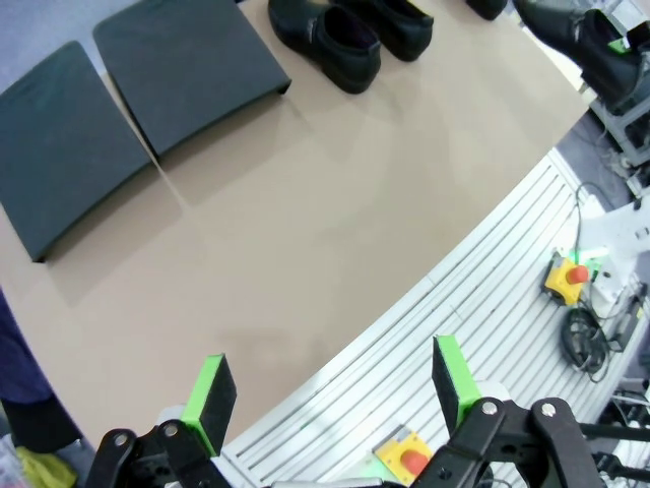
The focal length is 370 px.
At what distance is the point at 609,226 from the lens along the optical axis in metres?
0.648

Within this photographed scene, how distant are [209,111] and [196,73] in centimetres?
6.2

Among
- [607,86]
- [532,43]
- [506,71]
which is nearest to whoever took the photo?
[607,86]

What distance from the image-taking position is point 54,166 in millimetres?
383

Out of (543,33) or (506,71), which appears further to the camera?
(506,71)

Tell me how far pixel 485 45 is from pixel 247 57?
1.751 feet

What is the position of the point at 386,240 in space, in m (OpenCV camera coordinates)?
(0.086, -0.014, 0.526)

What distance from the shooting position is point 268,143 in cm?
52.8

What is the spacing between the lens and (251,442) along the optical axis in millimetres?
557

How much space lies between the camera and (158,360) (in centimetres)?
43.5

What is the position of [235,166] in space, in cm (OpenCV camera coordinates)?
(-13.2, -12.0, 51.2)

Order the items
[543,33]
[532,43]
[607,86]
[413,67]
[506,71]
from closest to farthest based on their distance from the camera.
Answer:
[607,86] < [543,33] < [413,67] < [506,71] < [532,43]

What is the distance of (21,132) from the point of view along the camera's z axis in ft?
1.192

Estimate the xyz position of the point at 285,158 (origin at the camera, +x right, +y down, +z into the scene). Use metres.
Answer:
(-0.060, -0.134, 0.528)

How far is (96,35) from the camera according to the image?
15.66 inches

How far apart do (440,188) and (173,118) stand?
40.9cm

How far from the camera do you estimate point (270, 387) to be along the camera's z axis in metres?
0.453

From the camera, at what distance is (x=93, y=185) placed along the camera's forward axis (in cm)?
40.3

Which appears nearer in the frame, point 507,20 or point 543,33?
point 543,33

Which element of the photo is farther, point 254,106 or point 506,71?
point 506,71

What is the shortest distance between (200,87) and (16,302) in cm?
41.8

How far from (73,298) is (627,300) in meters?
1.211

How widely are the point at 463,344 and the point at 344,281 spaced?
31.3cm
